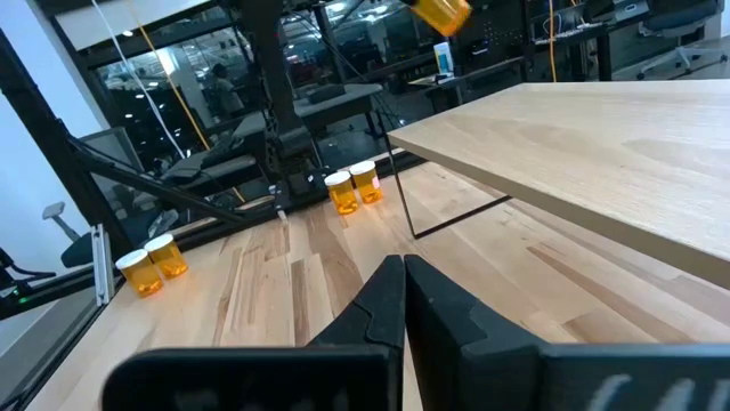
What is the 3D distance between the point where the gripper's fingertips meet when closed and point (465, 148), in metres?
0.21

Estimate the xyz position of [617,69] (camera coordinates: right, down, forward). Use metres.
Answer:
(2.468, -1.368, 3.677)

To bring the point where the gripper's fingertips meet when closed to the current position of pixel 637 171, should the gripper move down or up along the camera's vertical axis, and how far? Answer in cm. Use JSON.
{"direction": "up", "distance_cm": 3.5}

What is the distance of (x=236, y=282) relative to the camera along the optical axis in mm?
538

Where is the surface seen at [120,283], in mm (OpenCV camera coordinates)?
(-461, 144, 669)

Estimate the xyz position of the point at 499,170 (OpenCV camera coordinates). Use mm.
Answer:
(82, -22, 238)

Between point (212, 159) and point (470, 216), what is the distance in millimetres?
929

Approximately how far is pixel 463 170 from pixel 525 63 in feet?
7.97

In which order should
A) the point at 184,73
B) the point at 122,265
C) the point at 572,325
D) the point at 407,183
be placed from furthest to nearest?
the point at 184,73 → the point at 407,183 → the point at 122,265 → the point at 572,325

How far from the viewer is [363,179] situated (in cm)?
64.8

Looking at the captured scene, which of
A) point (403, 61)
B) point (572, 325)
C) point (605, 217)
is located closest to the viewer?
point (605, 217)

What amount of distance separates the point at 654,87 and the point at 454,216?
11.04 inches

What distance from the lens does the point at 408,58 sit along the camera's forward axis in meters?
3.18

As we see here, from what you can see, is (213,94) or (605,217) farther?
(213,94)

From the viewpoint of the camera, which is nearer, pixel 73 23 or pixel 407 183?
pixel 407 183

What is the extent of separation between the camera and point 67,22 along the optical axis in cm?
324.9

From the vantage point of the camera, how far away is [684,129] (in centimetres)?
20.7

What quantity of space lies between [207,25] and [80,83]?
1224 millimetres

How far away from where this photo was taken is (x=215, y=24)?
353.5 centimetres

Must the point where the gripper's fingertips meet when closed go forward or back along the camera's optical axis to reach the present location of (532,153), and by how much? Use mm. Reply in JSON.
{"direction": "forward", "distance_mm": 137}

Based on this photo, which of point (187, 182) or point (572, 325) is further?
point (187, 182)

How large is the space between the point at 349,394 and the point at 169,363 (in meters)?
0.02

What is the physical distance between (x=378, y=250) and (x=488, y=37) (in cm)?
226.6

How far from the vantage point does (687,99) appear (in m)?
0.24

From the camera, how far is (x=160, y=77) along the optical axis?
11.395 ft

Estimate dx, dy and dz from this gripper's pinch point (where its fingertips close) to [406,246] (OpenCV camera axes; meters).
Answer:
(0.035, 0.035, 0.377)

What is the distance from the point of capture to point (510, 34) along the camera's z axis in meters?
2.35
